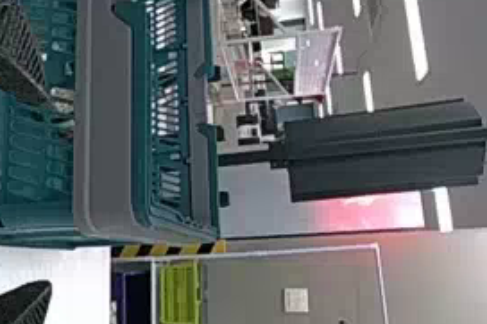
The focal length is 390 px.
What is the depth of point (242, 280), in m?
2.262
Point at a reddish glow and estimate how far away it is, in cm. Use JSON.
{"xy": [384, 212], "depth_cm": 222.5}
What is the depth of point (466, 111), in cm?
144.6
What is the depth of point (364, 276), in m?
2.113
